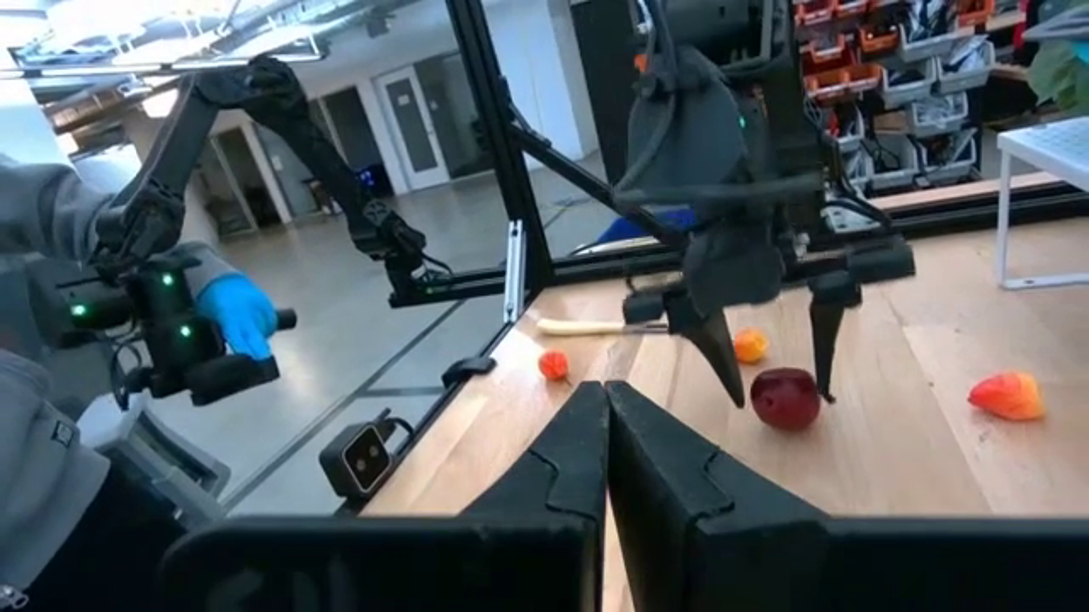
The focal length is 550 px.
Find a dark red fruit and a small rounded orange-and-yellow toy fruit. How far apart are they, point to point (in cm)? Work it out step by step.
Dark red fruit: at (785, 396), depth: about 37.5 cm
Small rounded orange-and-yellow toy fruit: at (751, 342), depth: about 47.7 cm
Difference in the image plane: about 3.4 cm
Depth difference = 47.7 - 37.5 = 10.2 cm
Straight-line distance = sqrt(difference in the image plane^2 + depth difference^2) = sqrt(3.4^2 + 10.2^2) = 10.8 cm
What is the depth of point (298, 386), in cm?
291.9
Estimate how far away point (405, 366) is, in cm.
279.3
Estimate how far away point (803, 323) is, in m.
0.523
